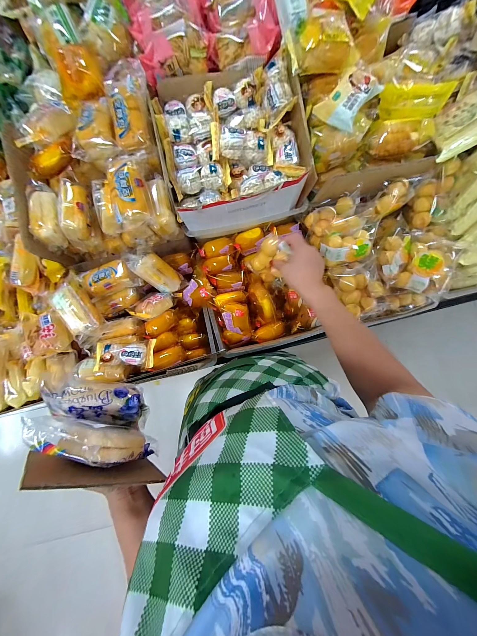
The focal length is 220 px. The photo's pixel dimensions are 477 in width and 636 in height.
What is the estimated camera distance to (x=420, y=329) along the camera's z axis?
135.6cm

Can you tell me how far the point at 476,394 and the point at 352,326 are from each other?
5.017 ft

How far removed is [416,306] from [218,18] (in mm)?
763

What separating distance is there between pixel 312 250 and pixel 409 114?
0.360m

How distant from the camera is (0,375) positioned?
475 millimetres

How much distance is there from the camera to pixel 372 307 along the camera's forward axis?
50.6cm

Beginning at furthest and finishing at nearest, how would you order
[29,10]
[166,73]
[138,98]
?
1. [29,10]
2. [166,73]
3. [138,98]

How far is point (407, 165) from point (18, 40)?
1.068 m

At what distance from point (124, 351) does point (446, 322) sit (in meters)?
1.688

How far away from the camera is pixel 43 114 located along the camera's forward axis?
0.405 meters

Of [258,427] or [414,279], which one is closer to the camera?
[258,427]

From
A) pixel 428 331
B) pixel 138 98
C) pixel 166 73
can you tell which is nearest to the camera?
pixel 138 98

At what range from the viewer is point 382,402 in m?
0.217

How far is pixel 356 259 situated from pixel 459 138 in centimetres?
25.8

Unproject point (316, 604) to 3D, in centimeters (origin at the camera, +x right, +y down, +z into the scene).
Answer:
(4.3, 16.1, 12.3)

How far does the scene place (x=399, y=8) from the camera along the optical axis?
49.0 cm

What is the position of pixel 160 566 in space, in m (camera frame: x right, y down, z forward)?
(-0.068, 0.215, 0.189)

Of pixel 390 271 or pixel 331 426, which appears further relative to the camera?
pixel 390 271

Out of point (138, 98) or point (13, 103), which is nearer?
point (138, 98)

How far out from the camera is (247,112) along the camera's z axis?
50.5 cm

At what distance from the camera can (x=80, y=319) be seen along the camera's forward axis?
0.454 m

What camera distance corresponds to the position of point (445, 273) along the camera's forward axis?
49.9cm

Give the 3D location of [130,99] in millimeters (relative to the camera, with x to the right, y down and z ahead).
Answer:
(-192, -383, 399)
